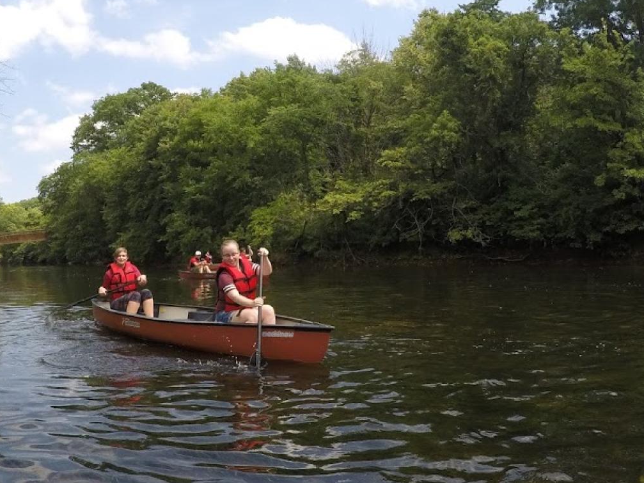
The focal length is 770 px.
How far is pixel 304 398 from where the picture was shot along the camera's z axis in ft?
27.2

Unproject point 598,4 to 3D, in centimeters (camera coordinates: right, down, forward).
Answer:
(1255, -1085, 3691)

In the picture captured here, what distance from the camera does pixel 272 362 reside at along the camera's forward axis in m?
10.4

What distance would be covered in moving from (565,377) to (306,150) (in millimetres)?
35039

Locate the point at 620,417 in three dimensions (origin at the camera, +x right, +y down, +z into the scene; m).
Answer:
(2.62, 1.56, 7.11)

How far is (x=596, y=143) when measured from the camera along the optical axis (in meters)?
30.8

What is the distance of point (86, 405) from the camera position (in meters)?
8.00

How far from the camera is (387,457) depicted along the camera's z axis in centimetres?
609

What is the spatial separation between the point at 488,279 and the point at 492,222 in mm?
9333

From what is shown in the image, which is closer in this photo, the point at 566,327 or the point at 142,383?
the point at 142,383

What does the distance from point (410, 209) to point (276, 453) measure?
30.1 meters

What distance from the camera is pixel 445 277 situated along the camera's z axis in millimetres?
26054

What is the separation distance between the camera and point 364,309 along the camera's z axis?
16558 mm

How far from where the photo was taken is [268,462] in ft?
19.6

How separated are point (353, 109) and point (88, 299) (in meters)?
23.0

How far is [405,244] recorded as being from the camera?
37.1 meters

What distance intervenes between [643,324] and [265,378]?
6734 millimetres

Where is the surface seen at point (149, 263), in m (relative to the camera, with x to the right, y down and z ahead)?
(-12.57, 1.58, 54.85)

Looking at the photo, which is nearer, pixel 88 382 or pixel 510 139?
pixel 88 382

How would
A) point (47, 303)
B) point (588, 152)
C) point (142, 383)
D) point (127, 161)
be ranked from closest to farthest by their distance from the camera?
point (142, 383) → point (47, 303) → point (588, 152) → point (127, 161)

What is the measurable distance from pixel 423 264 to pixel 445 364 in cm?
2434

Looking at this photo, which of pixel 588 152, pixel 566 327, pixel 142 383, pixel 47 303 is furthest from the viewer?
pixel 588 152

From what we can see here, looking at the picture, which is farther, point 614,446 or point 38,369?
point 38,369
